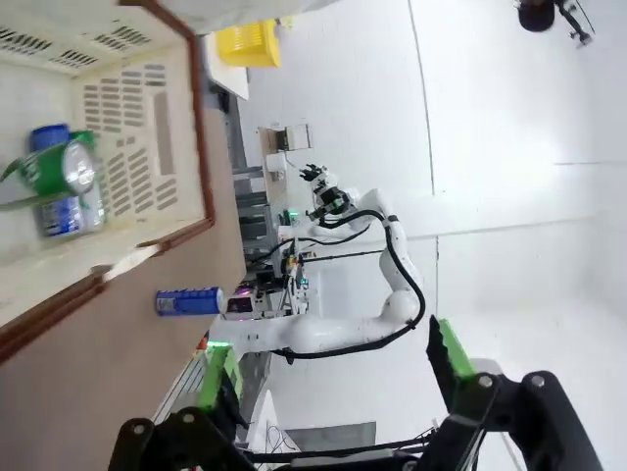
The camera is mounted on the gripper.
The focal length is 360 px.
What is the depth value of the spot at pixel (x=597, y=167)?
About 150.0 in.
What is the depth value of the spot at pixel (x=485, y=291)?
About 180.2 in.
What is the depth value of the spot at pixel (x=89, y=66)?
About 14.5 in.
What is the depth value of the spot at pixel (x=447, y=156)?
About 164.9 in.
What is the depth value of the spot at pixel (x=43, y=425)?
About 11.3 in.
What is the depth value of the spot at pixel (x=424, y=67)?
About 153.9 in.
